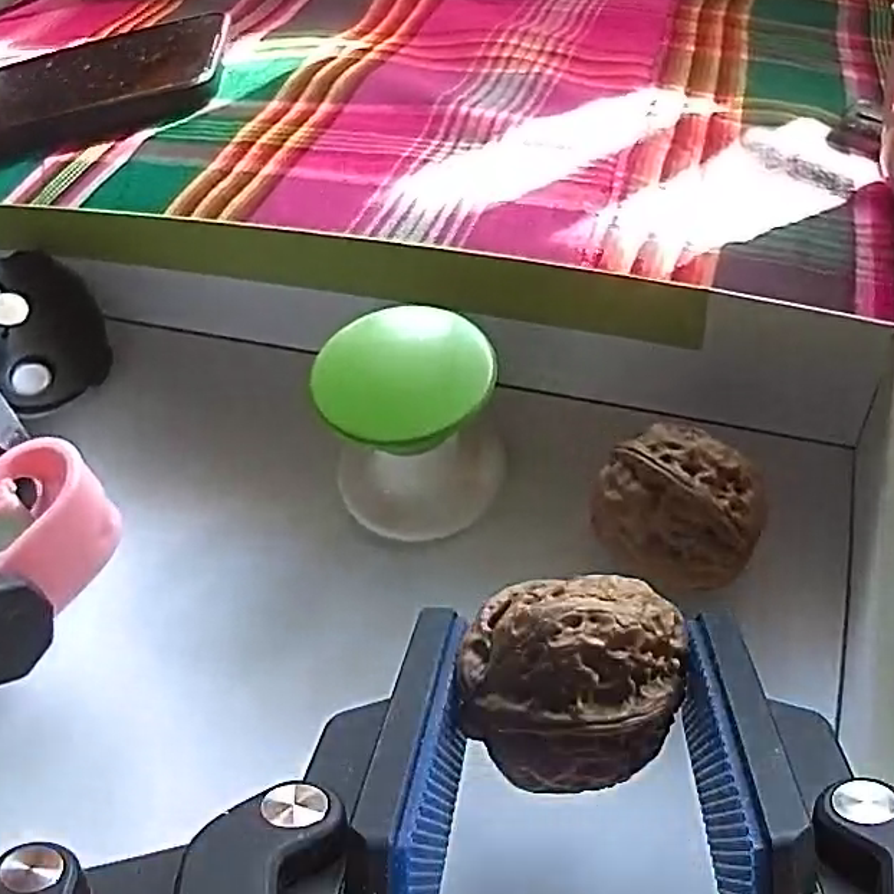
Operator: how wide the green knob is?
Robot: 33 mm
Operator: How far apart, point to point, are the walnut at <569, 679> and the green knob at <401, 380>?
Robot: 67 mm
Operator: Guess how far the walnut at <569, 679> is from the lens.
Robot: 103 mm
